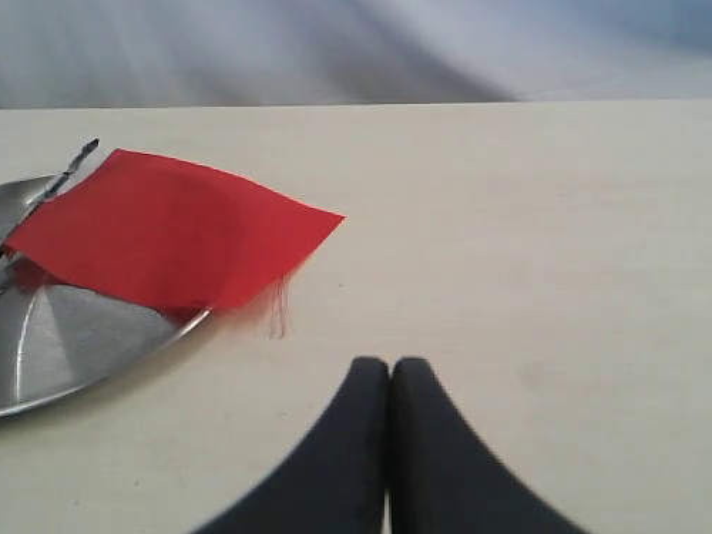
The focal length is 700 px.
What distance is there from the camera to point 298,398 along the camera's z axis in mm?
366

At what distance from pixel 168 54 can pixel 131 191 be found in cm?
69.2

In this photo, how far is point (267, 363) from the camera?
38.9cm

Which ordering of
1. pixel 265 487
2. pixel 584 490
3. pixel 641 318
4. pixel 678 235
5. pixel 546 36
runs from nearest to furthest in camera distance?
pixel 265 487
pixel 584 490
pixel 641 318
pixel 678 235
pixel 546 36

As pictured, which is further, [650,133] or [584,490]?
[650,133]

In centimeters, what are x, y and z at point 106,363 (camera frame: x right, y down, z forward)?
(-13.7, 5.3, 39.4)

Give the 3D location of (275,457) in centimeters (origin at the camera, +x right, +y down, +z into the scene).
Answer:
(-3.8, 8.9, 33.6)

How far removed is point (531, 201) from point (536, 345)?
15.9cm

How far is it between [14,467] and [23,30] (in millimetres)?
1008

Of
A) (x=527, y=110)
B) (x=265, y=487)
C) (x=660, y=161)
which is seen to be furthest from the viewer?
(x=527, y=110)

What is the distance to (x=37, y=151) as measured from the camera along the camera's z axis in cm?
63.1

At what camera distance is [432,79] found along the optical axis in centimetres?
110.6

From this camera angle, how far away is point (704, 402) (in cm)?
34.8

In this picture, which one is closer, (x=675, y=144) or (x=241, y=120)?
(x=675, y=144)

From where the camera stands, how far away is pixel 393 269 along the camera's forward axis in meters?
0.453

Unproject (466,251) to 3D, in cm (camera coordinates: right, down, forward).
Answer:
(7.4, -1.0, 46.6)

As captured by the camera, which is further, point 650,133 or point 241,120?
point 241,120

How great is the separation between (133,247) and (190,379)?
135 millimetres

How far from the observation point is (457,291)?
431 millimetres

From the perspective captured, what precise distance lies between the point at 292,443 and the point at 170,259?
177 mm

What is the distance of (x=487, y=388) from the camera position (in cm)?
36.4

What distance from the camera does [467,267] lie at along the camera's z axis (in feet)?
1.481

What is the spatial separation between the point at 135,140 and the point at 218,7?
53.1 centimetres
